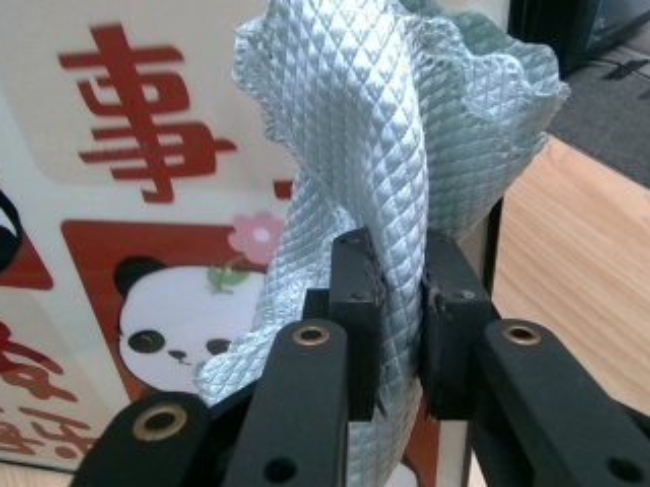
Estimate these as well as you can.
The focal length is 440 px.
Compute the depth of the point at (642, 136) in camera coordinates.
I'd estimate 1184 millimetres.
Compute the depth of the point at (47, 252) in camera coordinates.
I'd estimate 156 millimetres.
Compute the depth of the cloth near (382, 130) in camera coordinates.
I'd estimate 77 millimetres.
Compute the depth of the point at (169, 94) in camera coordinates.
I'd estimate 111 millimetres.
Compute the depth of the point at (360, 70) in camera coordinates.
I'd estimate 75 millimetres.
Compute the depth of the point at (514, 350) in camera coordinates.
I'd estimate 65 millimetres.
